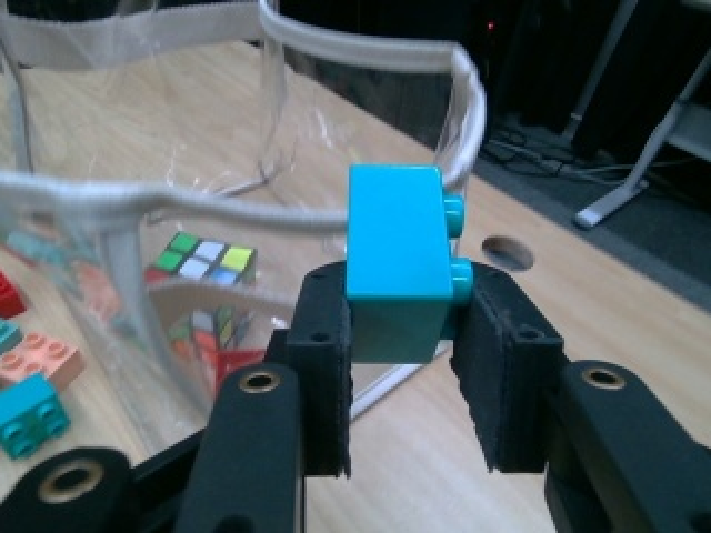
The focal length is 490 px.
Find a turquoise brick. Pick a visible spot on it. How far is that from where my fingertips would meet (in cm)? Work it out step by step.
Where the fingertips would meet: pixel (401, 295), depth: about 11.2 cm
Turquoise brick: pixel (23, 416), depth: about 24.2 cm
Ahead = object depth - fingertip depth = 24.2 - 11.2 = 13.0 cm
Right of the fingertips: about -18.1 cm
Down from the fingertips: about 6.9 cm
Distance = sqrt(ahead^2 + right^2 + down^2) = sqrt(13.0^2 + (-18.1)^2 + 6.9^2) = 23.3 cm
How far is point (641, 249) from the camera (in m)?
1.661
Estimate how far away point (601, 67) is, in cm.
201.9
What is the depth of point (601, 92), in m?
1.948
